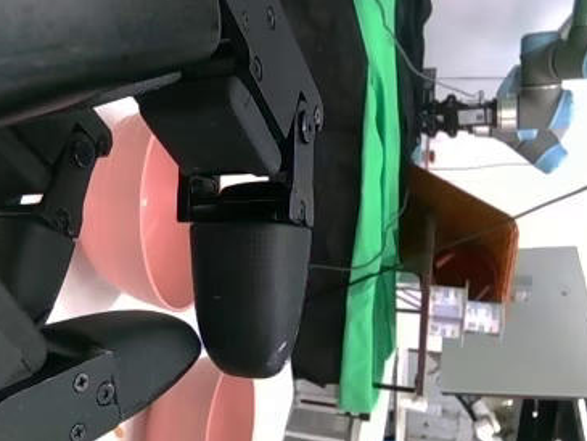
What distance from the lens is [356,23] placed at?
0.96 m

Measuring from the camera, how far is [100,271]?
354 millimetres

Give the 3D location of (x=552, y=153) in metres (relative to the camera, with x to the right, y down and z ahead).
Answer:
(0.598, -0.155, 1.540)

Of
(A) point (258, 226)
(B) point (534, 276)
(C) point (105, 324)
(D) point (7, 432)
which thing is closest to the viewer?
(D) point (7, 432)

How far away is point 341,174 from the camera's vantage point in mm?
959

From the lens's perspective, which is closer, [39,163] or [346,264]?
[39,163]

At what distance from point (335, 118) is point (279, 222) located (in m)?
0.81

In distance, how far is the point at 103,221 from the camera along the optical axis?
0.33 metres

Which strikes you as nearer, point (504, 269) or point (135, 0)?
point (135, 0)

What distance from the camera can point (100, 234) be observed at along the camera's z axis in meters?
0.33

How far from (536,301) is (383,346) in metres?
0.64

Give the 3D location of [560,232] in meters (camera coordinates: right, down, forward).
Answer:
(0.821, 0.037, 2.055)

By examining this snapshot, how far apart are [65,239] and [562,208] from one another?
208.9cm

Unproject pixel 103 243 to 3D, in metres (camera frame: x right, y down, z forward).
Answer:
(-0.101, 0.012, 0.331)

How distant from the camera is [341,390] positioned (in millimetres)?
1142

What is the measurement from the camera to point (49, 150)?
120 millimetres

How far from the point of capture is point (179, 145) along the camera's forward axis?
5.06 inches

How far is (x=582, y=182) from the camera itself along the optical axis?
1.99m

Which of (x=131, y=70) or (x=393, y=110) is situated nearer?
(x=131, y=70)

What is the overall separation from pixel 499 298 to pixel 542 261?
2.330 ft

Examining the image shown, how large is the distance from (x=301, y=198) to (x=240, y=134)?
24 millimetres

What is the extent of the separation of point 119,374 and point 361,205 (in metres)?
0.89

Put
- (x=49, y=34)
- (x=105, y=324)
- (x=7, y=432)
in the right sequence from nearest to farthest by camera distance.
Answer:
(x=49, y=34), (x=7, y=432), (x=105, y=324)
